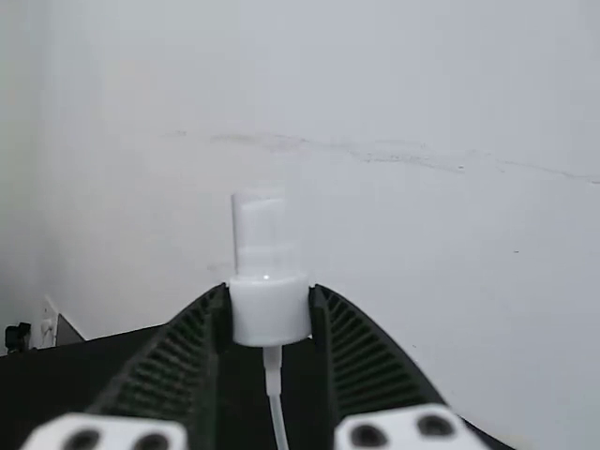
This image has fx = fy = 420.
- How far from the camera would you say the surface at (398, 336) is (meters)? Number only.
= 0.447
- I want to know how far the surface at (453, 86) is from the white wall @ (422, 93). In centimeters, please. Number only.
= 3.1
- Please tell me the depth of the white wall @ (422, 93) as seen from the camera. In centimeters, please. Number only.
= 42.1
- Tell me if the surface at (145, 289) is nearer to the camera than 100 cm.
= Yes.
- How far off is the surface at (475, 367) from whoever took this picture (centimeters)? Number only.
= 39.3
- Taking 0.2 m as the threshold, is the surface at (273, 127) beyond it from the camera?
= Yes.
